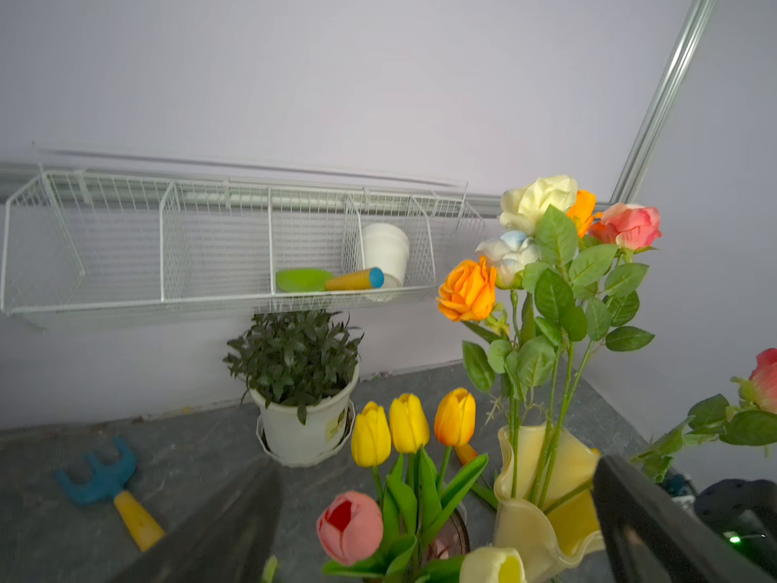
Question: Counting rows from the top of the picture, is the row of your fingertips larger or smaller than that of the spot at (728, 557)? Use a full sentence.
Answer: The row number is smaller for the fingertips.

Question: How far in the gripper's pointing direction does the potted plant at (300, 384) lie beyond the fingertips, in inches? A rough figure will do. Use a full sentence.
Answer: For the fingertips to be even with the potted plant at (300, 384), the arm must advance 12in.

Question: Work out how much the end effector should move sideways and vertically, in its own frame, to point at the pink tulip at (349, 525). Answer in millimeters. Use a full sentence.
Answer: In the tool frame, pointing the fingers straight at the pink tulip at (349, 525) calls for a shift of 50mm to the left and 122mm down.

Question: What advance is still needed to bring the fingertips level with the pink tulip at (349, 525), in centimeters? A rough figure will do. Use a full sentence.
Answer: Measured along the approach axis, the fingertips are short of the pink tulip at (349, 525) by 5cm.

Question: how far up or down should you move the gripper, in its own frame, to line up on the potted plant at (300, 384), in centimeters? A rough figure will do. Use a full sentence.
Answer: The up/down offset of the potted plant at (300, 384) from the tool axis, in the gripper's frame, is 24cm down.

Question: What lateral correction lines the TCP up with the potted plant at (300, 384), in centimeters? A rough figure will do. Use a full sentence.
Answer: To be in line with the potted plant at (300, 384), the fingertips should slide 19cm to the left.

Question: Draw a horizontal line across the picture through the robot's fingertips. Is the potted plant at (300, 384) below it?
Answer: No.

